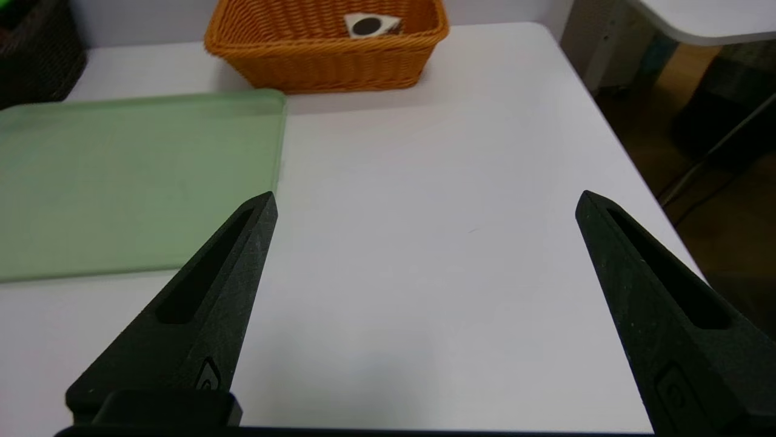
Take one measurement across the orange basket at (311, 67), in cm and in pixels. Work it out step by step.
Physical span ≈ 26.5 cm
Edges: (205, 46), (434, 46)
Span in pixels = 434 - 205 = 229 px
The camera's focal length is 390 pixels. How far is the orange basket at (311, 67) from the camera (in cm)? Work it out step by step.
Distance = focal length * physical span / span in pixels = 390 * 26.5 / 229 = 45.1 cm
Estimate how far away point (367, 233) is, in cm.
39.3
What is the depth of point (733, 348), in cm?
6.8
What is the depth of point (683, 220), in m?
1.361
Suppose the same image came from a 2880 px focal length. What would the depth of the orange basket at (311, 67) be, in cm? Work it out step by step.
Distance = focal length * physical span / span in pixels = 2880 * 26.5 / 229 = 333.3 cm
